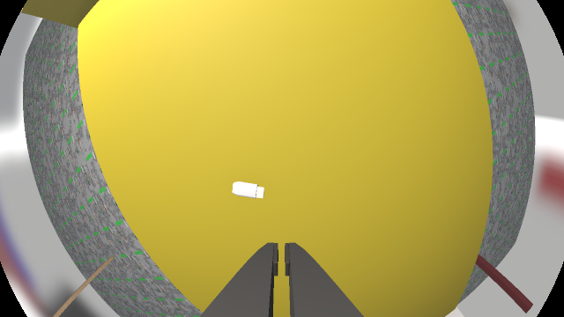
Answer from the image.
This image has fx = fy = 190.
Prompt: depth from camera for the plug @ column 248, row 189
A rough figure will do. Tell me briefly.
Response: Measured from the camera, the plug @ column 248, row 189 is 22 cm away.

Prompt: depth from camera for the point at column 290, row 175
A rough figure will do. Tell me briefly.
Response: Measured from the camera, the point at column 290, row 175 is 23 cm away.

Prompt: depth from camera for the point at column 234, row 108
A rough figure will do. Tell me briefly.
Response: Measured from the camera, the point at column 234, row 108 is 21 cm away.

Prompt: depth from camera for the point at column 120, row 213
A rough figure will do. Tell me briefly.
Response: Measured from the camera, the point at column 120, row 213 is 120 cm away.

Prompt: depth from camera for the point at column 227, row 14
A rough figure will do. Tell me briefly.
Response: Measured from the camera, the point at column 227, row 14 is 19 cm away.

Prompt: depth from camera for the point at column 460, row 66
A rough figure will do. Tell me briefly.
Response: Measured from the camera, the point at column 460, row 66 is 19 cm away.

